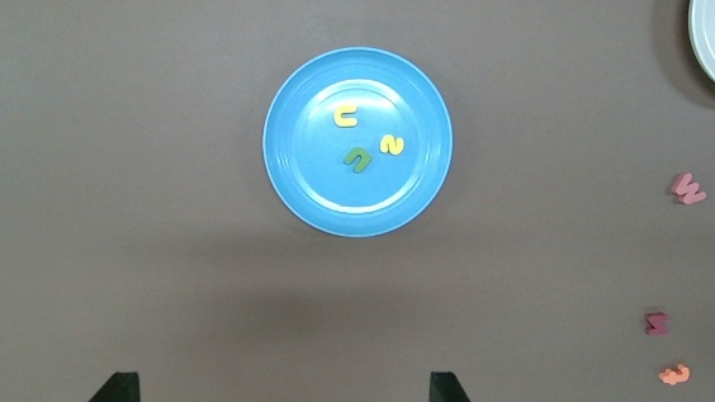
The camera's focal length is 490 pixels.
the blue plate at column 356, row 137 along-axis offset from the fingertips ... 14.8 inches
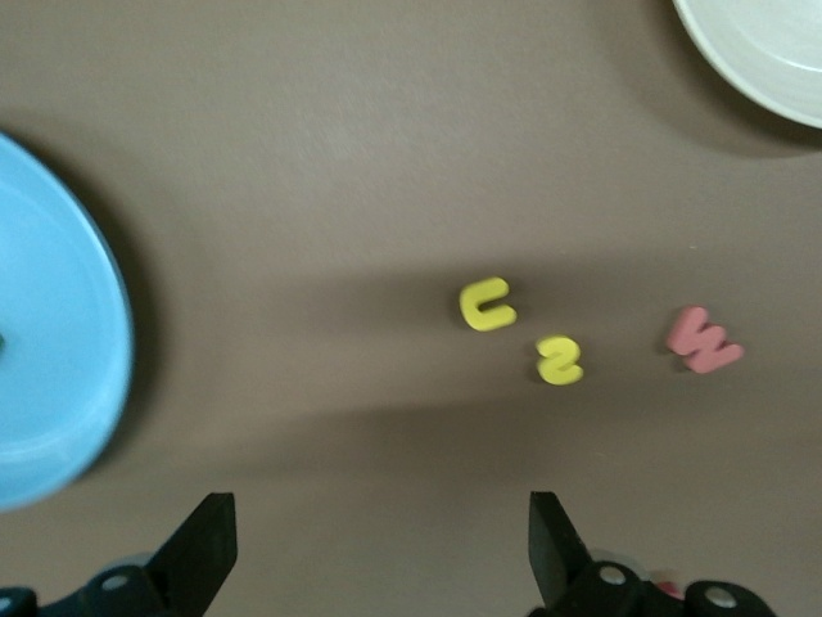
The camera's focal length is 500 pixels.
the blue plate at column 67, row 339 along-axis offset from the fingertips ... 3.5 inches
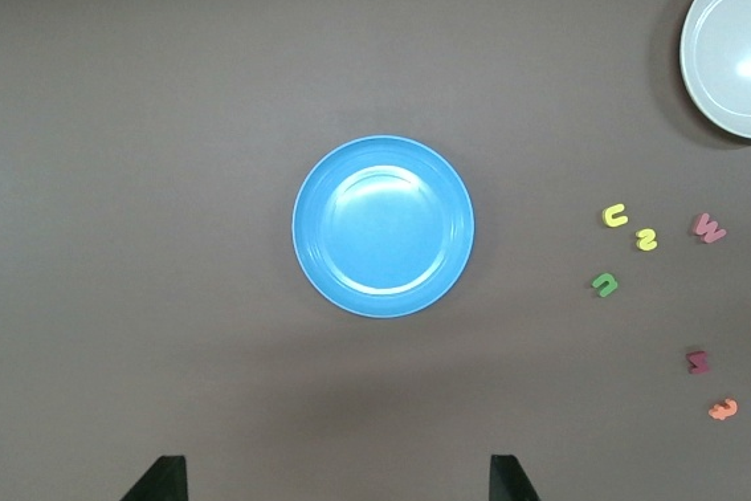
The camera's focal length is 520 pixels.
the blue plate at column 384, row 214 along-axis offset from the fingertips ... 16.5 inches
